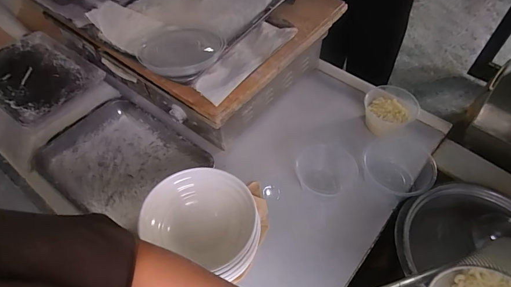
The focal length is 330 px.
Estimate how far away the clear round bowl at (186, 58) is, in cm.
65.3
